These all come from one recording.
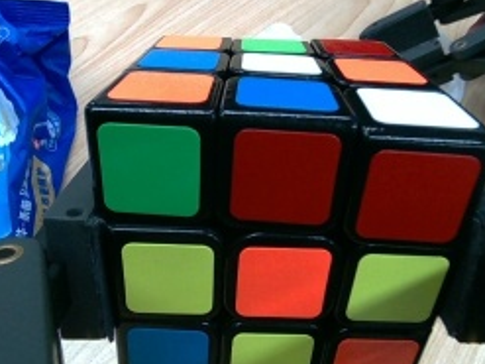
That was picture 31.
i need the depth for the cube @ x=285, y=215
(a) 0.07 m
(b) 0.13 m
a
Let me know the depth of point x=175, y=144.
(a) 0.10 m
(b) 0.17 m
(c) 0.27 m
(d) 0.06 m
d
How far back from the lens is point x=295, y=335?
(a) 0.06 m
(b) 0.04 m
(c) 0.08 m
c
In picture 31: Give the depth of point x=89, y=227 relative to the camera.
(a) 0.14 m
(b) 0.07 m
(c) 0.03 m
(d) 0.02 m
b
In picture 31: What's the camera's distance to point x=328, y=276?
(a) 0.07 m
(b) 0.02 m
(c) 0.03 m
a
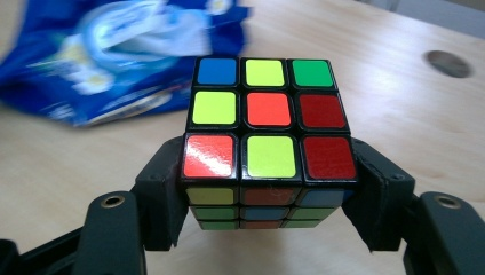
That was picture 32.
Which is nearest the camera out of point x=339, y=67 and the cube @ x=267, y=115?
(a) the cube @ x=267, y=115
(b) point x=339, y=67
a
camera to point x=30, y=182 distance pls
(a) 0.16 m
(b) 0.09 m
a
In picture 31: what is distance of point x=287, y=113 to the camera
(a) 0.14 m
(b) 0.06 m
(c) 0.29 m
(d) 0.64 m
b
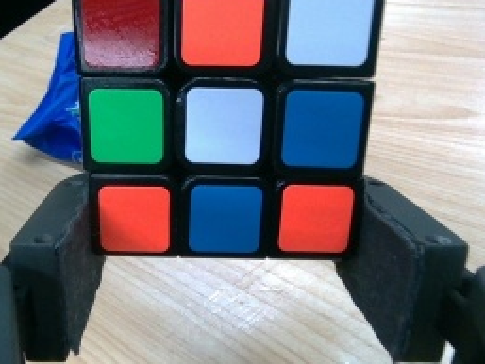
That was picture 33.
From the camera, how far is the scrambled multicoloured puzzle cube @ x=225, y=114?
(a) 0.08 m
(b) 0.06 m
a
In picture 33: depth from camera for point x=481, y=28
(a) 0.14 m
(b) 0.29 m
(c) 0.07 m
b
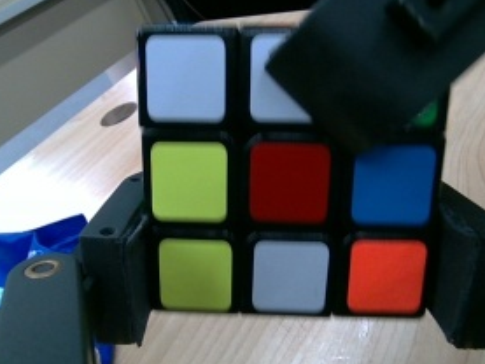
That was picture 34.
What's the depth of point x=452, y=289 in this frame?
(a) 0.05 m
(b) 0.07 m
b
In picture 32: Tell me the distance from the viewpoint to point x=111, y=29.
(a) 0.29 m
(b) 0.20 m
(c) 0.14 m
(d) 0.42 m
b
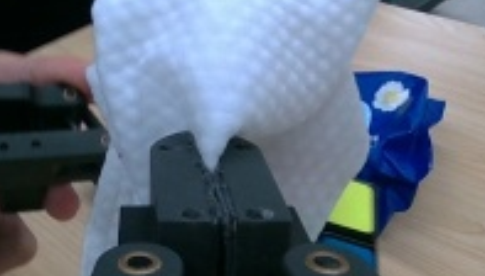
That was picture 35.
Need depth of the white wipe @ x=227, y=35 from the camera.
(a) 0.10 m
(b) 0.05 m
a
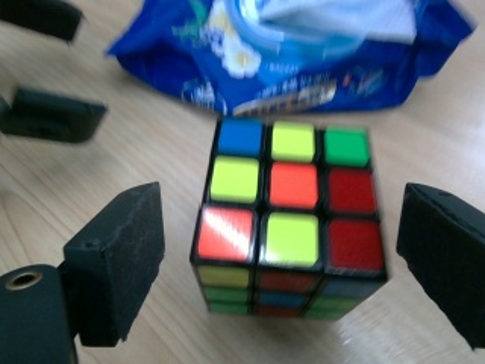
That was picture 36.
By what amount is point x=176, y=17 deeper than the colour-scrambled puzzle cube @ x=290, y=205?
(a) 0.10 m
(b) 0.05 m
a
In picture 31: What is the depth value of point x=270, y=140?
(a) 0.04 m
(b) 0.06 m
b
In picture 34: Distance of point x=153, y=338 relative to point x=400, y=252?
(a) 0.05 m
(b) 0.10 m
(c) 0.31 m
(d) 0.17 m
d
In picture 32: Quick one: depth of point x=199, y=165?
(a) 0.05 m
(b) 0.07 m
b
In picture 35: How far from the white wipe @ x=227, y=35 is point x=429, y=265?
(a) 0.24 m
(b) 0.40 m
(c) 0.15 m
a
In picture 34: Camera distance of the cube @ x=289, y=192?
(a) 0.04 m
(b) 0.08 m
b
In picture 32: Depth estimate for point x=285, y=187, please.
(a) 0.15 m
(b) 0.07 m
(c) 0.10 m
b
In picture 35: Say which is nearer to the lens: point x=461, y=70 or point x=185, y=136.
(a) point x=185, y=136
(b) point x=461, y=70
a
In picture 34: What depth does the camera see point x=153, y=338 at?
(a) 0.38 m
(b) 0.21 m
b
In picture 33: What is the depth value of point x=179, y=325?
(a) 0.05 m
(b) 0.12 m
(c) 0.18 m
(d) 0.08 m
c
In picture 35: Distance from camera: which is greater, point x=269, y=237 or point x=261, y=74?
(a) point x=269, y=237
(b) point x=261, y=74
b
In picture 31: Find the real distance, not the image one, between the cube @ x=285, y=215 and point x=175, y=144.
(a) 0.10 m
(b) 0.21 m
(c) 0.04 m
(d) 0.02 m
d
